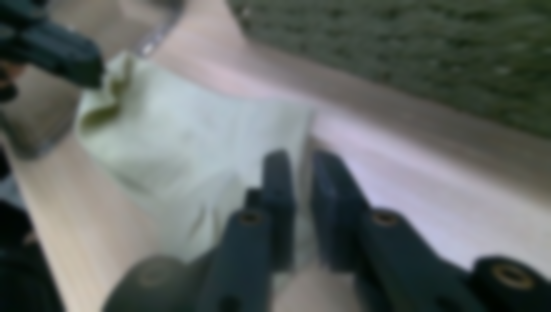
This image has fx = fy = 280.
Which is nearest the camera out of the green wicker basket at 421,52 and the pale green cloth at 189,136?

The green wicker basket.

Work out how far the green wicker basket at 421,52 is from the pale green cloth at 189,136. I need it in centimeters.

Approximately 12.5 centimeters.

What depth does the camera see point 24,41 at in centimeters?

Approximately 15.4 centimeters.

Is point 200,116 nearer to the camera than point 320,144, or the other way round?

Point 320,144.

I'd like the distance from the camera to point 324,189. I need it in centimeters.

Approximately 8.0 centimeters.

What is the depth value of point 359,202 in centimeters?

Approximately 7.2 centimeters.

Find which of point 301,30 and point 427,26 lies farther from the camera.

Point 301,30.

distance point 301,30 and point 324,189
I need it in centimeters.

Approximately 11.4 centimeters.

